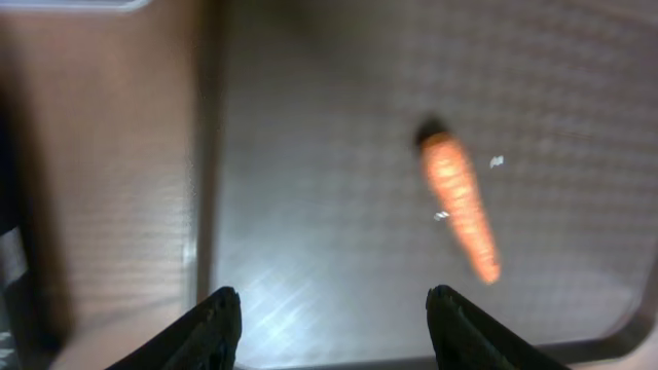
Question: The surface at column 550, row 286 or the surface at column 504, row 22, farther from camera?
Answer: the surface at column 550, row 286

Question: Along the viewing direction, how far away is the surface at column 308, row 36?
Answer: roughly 186 mm

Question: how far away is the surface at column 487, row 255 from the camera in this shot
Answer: roughly 232 mm

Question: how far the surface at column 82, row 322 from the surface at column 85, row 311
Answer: roughly 7 mm

